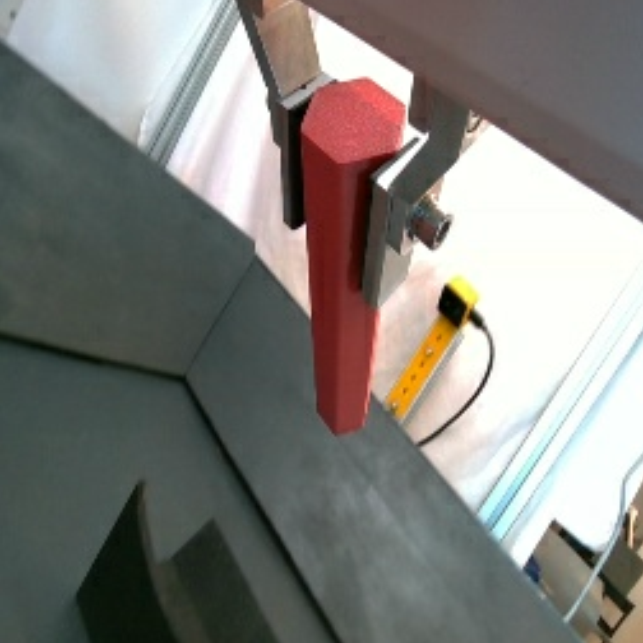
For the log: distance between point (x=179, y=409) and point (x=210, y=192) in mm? 509
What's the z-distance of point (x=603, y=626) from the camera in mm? 3274
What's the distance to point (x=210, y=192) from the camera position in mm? 902
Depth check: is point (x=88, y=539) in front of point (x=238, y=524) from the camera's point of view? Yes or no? Yes
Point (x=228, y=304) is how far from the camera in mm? 630
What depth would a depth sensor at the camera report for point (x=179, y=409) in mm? 499
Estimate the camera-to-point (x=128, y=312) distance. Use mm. 472
